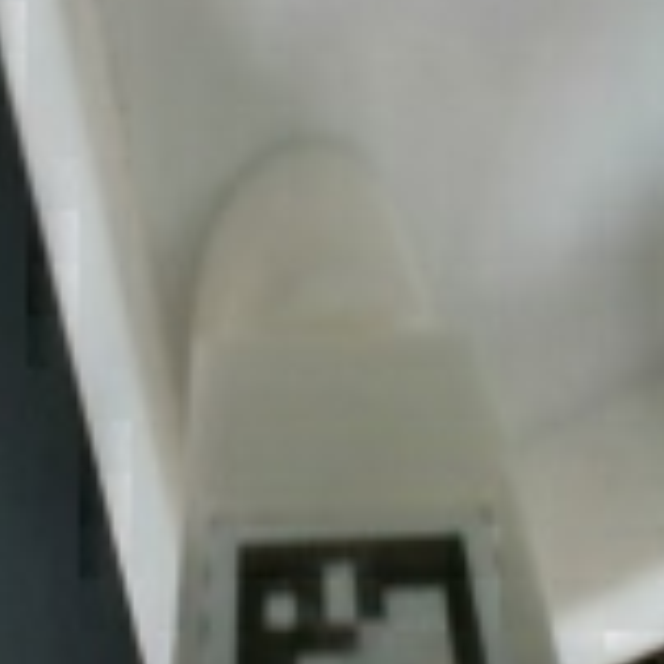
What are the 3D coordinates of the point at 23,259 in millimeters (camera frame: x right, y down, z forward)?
(-42, -6, 141)

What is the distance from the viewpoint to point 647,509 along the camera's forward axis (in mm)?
143

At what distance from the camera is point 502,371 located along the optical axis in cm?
15.4

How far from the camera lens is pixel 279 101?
139 millimetres

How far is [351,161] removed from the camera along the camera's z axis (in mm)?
142

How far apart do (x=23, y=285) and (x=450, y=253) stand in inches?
2.35

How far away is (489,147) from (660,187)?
2.6cm

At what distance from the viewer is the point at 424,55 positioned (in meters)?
0.141

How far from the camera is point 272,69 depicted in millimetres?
138

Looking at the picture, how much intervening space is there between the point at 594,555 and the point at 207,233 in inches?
2.28

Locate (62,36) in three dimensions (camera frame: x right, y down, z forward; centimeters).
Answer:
(-2.8, -1.7, 10.8)

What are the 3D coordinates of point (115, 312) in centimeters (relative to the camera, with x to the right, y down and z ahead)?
(-2.4, -0.1, 11.5)

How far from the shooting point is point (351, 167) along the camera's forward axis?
0.465ft

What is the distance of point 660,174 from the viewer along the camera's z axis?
0.150 meters

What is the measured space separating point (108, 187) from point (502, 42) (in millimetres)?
55

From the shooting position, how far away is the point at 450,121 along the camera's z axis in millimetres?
143

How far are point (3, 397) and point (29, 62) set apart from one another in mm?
46
